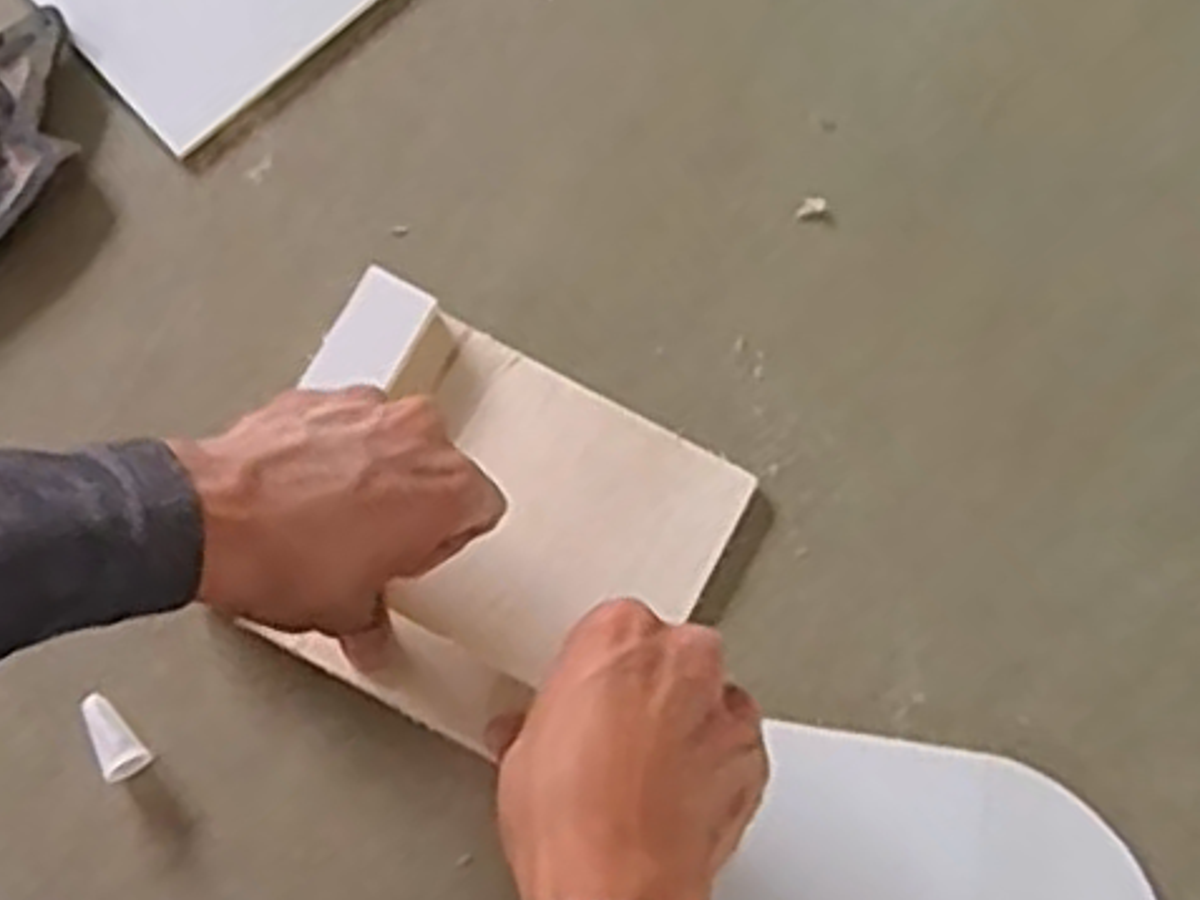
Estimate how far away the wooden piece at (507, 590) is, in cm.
56.2
